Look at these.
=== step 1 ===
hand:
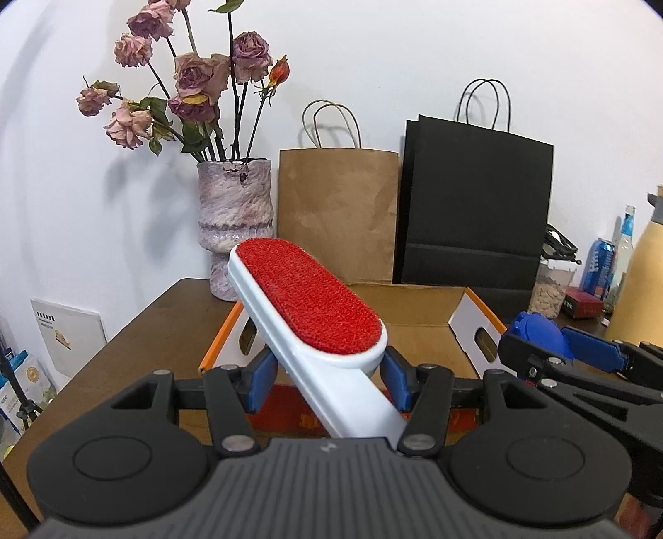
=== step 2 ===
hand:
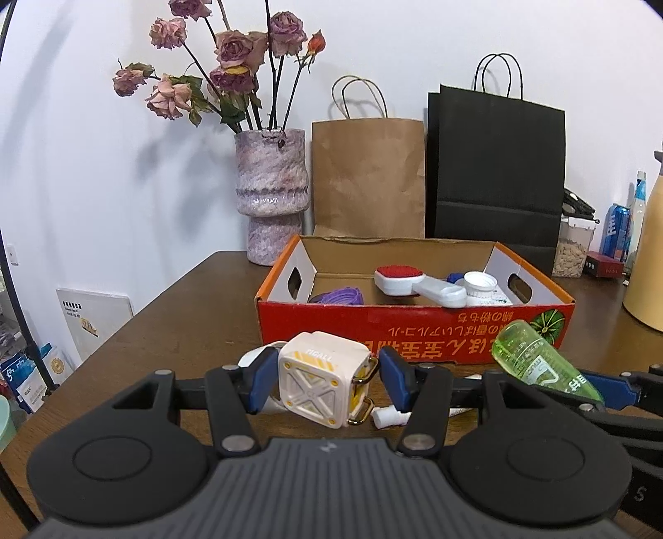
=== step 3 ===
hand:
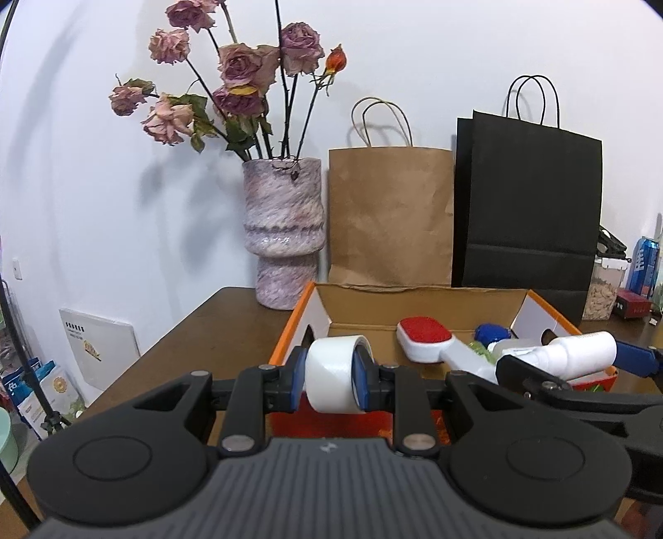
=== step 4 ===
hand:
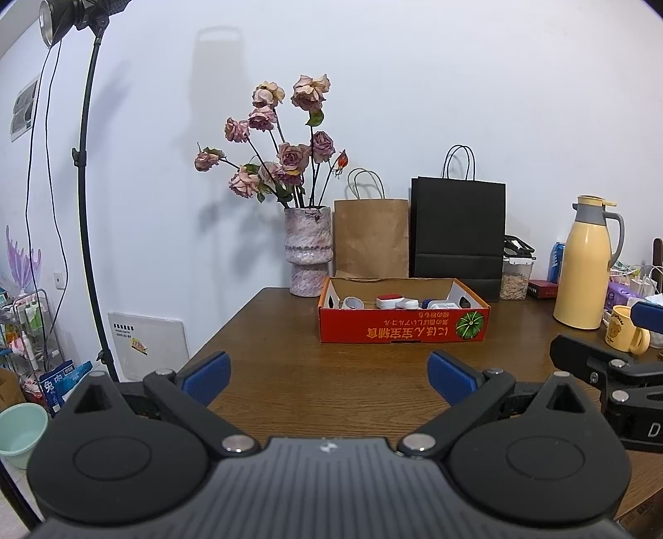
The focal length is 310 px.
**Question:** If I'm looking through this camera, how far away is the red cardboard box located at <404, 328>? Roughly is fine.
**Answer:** 56 centimeters.

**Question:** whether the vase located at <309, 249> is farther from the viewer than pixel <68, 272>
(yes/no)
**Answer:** No.

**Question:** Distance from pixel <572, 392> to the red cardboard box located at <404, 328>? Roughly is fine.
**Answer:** 49 centimeters.

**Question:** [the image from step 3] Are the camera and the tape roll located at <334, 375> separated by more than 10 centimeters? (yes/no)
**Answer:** Yes.

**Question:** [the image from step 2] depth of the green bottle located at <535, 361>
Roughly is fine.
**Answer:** 15 centimeters.

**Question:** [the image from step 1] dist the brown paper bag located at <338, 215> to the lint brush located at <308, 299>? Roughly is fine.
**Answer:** 38 centimeters.

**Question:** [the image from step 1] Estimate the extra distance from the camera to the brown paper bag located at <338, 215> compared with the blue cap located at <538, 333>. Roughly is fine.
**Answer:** 35 centimeters.

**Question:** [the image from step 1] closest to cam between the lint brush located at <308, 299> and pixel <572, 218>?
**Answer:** The lint brush located at <308, 299>.

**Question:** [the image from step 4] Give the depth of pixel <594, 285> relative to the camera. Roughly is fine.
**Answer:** 53 centimeters.

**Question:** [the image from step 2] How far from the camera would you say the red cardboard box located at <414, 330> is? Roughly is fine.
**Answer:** 27 centimeters.

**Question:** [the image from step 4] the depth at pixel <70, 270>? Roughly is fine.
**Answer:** 108 centimeters.

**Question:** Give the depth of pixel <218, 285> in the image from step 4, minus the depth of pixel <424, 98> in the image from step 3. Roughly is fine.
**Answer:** 54 centimeters.

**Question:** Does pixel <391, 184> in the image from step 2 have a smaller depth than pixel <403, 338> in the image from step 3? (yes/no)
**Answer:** No.

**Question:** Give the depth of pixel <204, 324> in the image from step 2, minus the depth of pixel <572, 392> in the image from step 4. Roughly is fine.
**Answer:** 30 centimeters.

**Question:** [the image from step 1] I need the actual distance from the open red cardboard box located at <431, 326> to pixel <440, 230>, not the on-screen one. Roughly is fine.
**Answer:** 15 centimeters.

